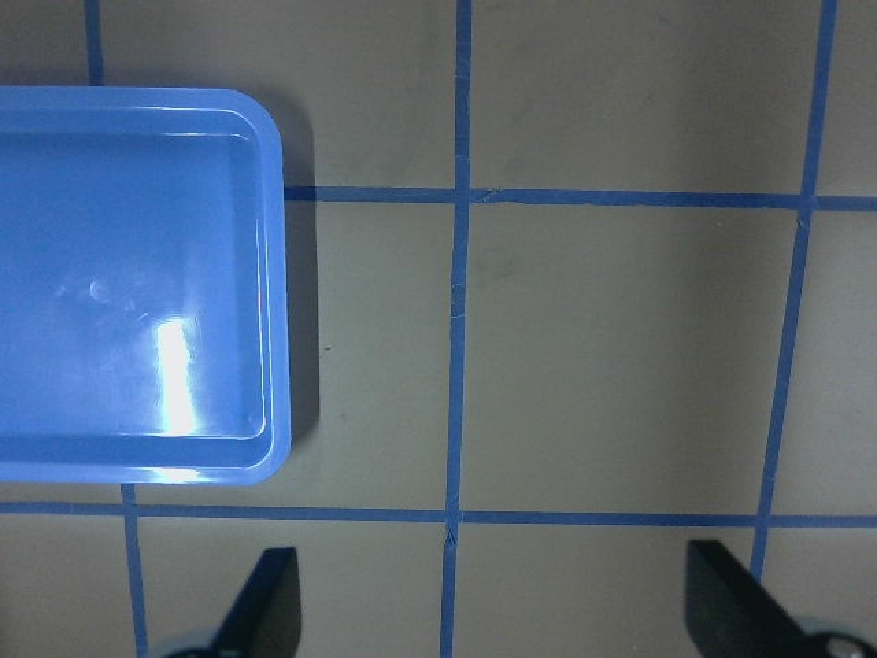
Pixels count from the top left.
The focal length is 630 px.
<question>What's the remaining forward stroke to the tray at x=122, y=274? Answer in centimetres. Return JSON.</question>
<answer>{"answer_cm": 29.4}</answer>
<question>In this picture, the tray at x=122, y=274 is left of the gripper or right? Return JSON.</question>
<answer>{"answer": "left"}</answer>
